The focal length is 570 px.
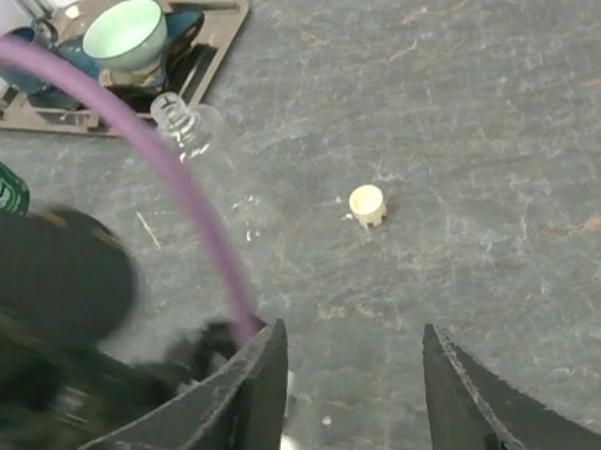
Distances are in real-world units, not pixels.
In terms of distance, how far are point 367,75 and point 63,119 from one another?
42.3 centimetres

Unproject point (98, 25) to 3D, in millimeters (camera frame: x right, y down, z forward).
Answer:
(-262, -260, 793)

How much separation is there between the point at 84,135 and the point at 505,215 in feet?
1.817

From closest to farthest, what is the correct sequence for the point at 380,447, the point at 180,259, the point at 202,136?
the point at 380,447
the point at 202,136
the point at 180,259

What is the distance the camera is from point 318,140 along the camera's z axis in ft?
2.117

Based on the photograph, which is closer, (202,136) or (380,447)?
(380,447)

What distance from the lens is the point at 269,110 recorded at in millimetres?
698

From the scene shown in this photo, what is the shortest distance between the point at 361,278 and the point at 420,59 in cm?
28.8

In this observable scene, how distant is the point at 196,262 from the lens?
608mm

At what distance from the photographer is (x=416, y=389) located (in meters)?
0.458

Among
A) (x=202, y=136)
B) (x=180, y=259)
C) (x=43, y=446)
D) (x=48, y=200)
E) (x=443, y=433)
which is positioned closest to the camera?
(x=443, y=433)

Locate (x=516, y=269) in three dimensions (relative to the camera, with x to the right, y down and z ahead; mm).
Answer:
(190, 39, 485)

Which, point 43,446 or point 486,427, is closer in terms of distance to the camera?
point 486,427

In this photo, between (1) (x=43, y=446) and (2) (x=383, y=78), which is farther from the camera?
(2) (x=383, y=78)

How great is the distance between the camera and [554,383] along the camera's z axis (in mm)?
424

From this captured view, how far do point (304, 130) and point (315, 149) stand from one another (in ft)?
0.110

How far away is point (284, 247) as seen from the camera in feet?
1.906

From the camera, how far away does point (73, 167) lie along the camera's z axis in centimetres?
75.8

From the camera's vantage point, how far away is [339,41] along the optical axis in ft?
2.380

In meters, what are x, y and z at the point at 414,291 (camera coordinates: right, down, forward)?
(0.103, 0.060, 0.507)

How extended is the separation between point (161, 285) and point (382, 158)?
26.5cm

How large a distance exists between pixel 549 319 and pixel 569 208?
0.112m

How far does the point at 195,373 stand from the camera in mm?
293
